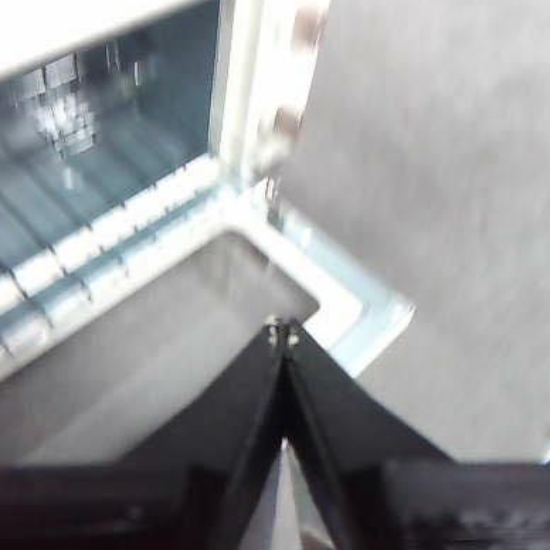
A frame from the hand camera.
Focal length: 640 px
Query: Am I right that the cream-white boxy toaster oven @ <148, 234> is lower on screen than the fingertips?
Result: no
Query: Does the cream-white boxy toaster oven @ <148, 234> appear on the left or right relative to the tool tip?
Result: left
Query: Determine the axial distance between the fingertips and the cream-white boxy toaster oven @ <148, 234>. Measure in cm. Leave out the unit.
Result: 28.8
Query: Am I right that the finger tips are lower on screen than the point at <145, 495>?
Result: no
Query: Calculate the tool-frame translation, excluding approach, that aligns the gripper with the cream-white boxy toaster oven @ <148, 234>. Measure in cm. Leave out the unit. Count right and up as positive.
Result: (-9.0, -9.3)
